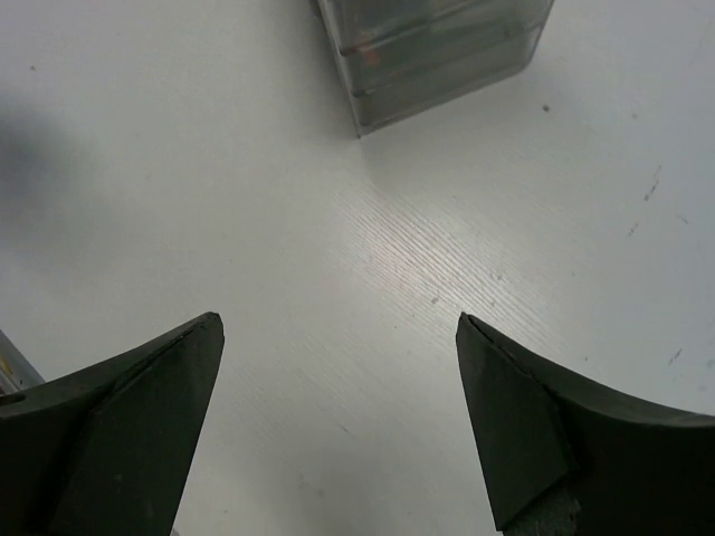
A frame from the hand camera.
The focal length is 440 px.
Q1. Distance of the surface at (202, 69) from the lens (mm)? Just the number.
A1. 438

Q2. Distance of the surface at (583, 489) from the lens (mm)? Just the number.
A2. 68

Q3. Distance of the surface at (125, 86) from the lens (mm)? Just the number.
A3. 447

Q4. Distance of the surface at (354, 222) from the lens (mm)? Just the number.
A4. 387

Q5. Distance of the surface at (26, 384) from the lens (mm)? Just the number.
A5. 411

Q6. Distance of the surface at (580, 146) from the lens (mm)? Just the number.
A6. 373

